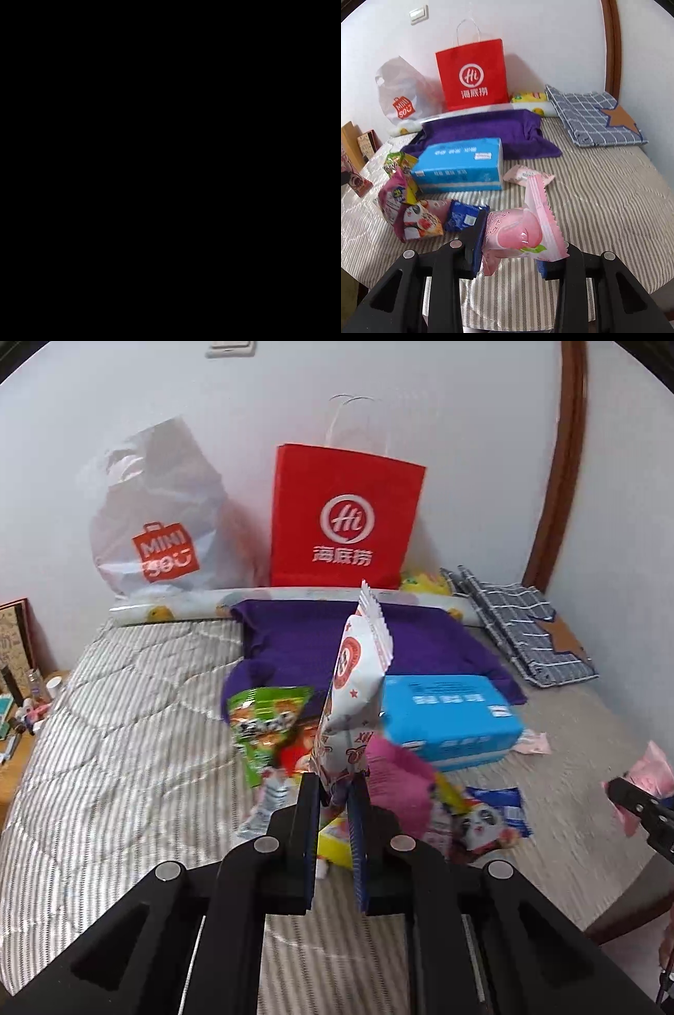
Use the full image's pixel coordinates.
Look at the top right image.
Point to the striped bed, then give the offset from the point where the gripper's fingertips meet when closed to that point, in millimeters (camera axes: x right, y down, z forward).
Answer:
(608, 184), offset (184, -11, 118)

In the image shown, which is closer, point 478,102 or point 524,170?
point 524,170

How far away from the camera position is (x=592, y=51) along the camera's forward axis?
1.523 ft

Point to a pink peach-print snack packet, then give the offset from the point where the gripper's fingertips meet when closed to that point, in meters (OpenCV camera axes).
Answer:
(521, 231), offset (0.005, -0.009, -0.050)

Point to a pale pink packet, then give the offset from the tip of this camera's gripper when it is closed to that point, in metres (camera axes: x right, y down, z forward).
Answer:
[523, 175], offset (0.023, -0.028, 0.132)

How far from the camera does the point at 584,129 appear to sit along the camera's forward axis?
34.9 cm

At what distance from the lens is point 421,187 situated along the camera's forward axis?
0.256 m

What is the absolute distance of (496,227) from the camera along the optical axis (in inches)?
3.51

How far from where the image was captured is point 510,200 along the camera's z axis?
0.797ft

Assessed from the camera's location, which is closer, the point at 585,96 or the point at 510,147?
the point at 510,147

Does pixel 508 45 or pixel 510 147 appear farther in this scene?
pixel 508 45

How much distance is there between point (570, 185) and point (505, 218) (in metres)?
0.196

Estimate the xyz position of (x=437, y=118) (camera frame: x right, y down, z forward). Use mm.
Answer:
(-239, -165, 482)

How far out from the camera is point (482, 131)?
43.2 centimetres

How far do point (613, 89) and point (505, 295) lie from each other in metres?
0.783

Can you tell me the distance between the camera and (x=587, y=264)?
60mm

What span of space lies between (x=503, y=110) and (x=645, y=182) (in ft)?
1.410

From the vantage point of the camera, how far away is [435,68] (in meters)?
0.523

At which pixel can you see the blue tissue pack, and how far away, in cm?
(460, 164), 23.4 cm

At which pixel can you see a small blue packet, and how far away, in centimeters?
(464, 215), 20.6 centimeters

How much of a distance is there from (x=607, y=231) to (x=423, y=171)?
29.7 cm

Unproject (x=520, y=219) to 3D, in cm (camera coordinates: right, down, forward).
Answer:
(0.7, 3.0, 8.7)

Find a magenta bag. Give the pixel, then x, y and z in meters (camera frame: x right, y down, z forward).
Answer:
[395, 202], at (-0.153, 0.047, 0.171)
